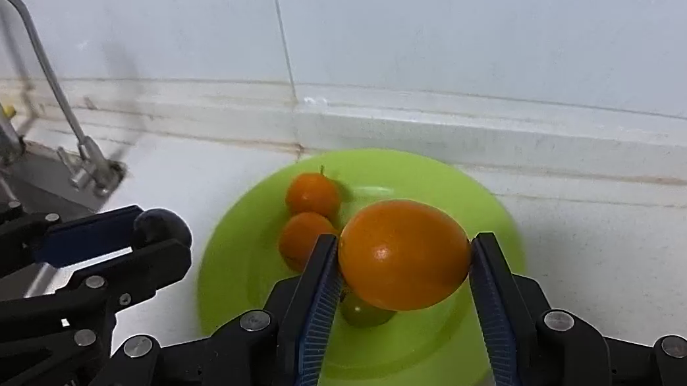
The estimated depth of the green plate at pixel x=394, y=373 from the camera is 8.0 inches.
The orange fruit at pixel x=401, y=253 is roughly 1.4 inches across.
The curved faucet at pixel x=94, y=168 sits 13.0 inches from the camera.
